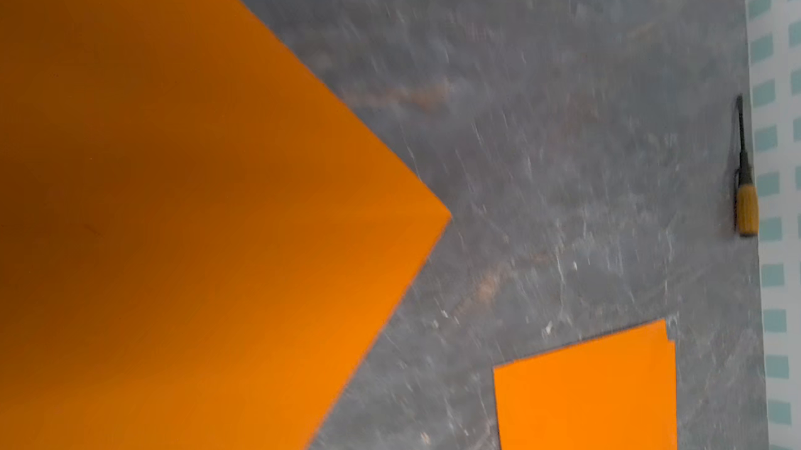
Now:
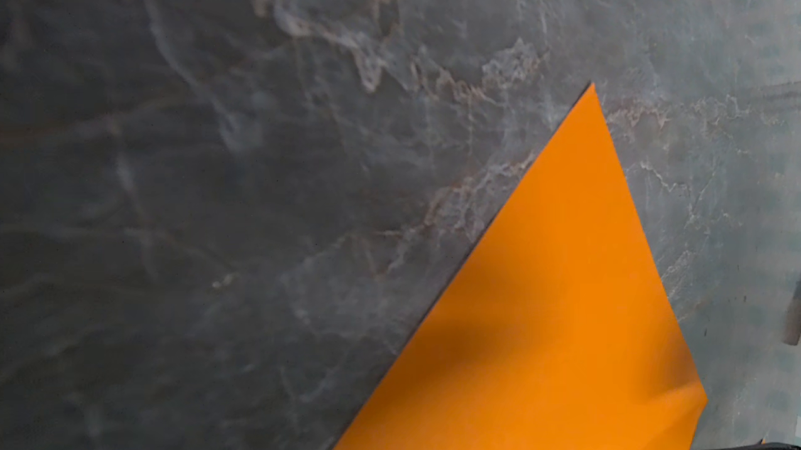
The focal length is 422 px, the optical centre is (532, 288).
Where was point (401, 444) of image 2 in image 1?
out of view
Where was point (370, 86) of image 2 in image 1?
out of view
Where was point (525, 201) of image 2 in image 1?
out of view
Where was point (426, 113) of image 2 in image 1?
out of view
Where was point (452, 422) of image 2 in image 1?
out of view
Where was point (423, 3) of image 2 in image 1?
out of view
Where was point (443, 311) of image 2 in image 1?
out of view
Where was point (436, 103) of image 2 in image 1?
out of view
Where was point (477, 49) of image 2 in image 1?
out of view
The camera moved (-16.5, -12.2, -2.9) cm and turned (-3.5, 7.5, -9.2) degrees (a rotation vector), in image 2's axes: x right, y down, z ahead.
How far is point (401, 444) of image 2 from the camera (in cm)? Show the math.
Match in image 1: out of view, so can't triangulate
Estimated depth ≈ 9.2 cm
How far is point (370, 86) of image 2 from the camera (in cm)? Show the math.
Match in image 1: out of view, so can't triangulate
Estimated depth ≈ 7.8 cm
